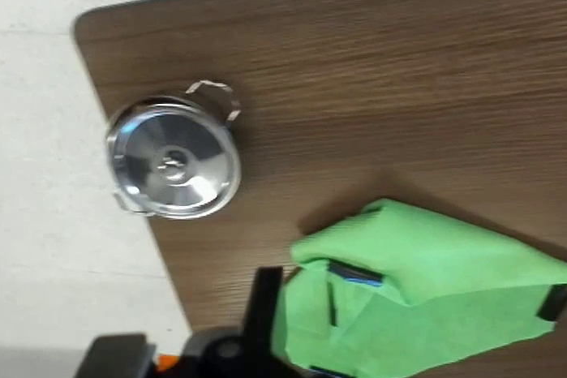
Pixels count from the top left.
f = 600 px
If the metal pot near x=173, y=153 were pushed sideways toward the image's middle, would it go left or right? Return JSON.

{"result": "right"}

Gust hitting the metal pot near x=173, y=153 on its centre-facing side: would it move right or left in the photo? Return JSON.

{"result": "left"}

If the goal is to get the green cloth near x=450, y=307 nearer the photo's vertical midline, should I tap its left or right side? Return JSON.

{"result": "right"}

